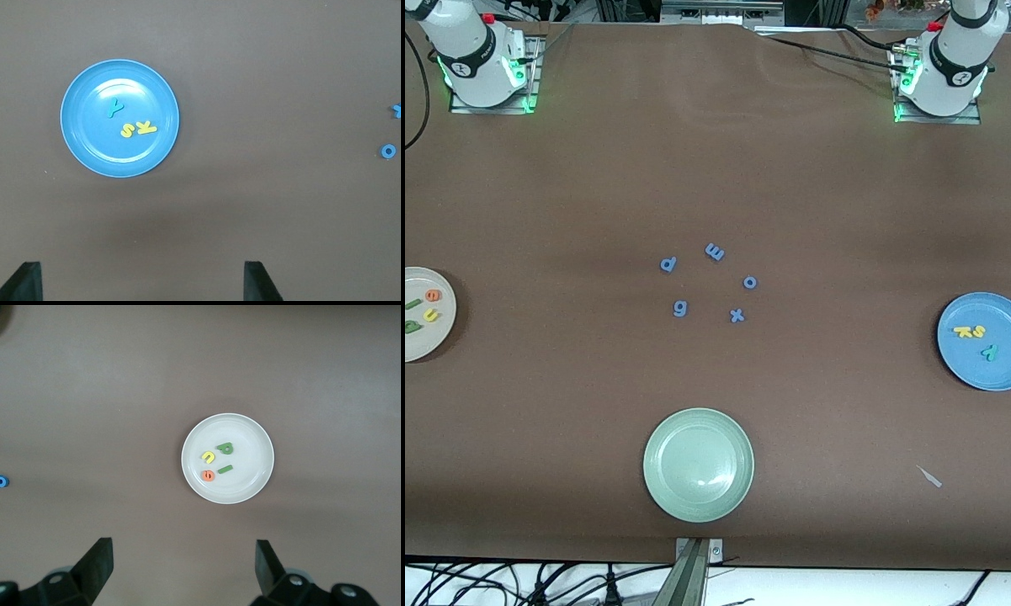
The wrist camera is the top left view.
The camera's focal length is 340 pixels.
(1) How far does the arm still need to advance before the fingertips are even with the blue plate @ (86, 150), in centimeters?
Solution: approximately 42.6 centimeters
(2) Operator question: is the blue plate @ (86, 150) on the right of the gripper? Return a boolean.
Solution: false
